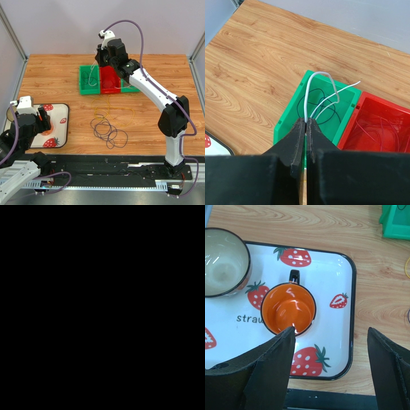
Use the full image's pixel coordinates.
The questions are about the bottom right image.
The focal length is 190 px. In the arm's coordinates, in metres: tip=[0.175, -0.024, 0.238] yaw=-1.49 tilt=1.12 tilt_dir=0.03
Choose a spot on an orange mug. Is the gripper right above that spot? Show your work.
Orange mug: at (288, 309)
Going straight down, the gripper lands at: (318, 346)
Offset right in the image ≈ -0.063 m
Offset up in the image ≈ 0.069 m
Image right, in the arm's axes = (cos(yaw), sin(yaw)) = (cos(-1.49), sin(-1.49)) = (0.081, -0.997)
Image up, in the arm's axes = (-sin(yaw), cos(yaw)) = (0.997, 0.081)
Move = offset right · image right + offset up · image up = -0.063 · (0.081, -0.997) + 0.069 · (0.997, 0.081) = (0.064, 0.068) m
Goal = tip + move = (0.175, -0.024) + (0.064, 0.068) = (0.239, 0.044) m
Distance to move = √(0.064² + 0.068²) = 0.093 m
Lined up (within 0.02 m)? 0.093 ≥ 0.02, so no
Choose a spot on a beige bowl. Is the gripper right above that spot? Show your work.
Beige bowl: at (209, 263)
Going straight down, the gripper lands at: (318, 346)
Offset right in the image ≈ -0.214 m
Offset up in the image ≈ 0.150 m
Image right, in the arm's axes = (cos(yaw), sin(yaw)) = (cos(-1.49), sin(-1.49)) = (0.081, -0.997)
Image up, in the arm's axes = (-sin(yaw), cos(yaw)) = (0.997, 0.081)
Move = offset right · image right + offset up · image up = -0.214 · (0.081, -0.997) + 0.150 · (0.997, 0.081) = (0.132, 0.226) m
Goal = tip + move = (0.175, -0.024) + (0.132, 0.226) = (0.307, 0.202) m
Distance to move = √(0.132² + 0.226²) = 0.262 m
Lined up (within 0.02 m)? 0.262 ≥ 0.02, so no
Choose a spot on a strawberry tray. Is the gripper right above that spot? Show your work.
Strawberry tray: at (348, 311)
Going straight down, the gripper lands at: (318, 346)
Offset right in the image ≈ 0.062 m
Offset up in the image ≈ 0.072 m
Image right, in the arm's axes = (cos(yaw), sin(yaw)) = (cos(-1.49), sin(-1.49)) = (0.081, -0.997)
Image up, in the arm's axes = (-sin(yaw), cos(yaw)) = (0.997, 0.081)
Move = offset right · image right + offset up · image up = 0.062 · (0.081, -0.997) + 0.072 · (0.997, 0.081) = (0.077, -0.056) m
Goal = tip + move = (0.175, -0.024) + (0.077, -0.056) = (0.252, -0.080) m
Distance to move = √(0.077² + (-0.056)²) = 0.095 m
Lined up (within 0.02 m)? 0.095 ≥ 0.02, so no
